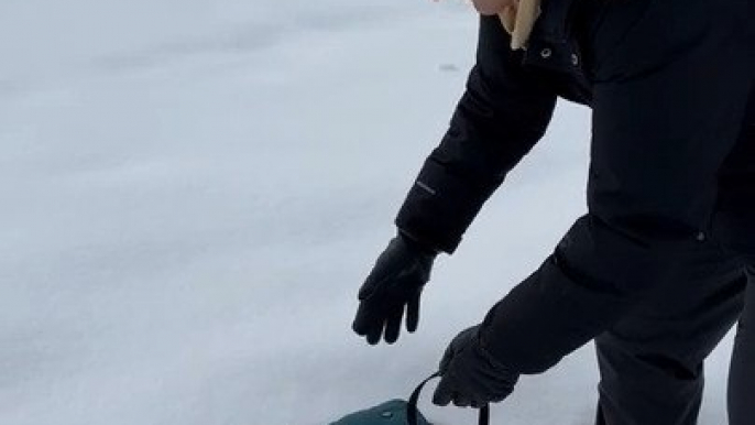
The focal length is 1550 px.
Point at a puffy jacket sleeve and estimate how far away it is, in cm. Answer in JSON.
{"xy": [478, 142], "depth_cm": 271.2}
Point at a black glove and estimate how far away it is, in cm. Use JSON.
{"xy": [393, 290], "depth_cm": 284.1}
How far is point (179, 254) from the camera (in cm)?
363.9
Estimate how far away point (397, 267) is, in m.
2.825
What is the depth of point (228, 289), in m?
3.482
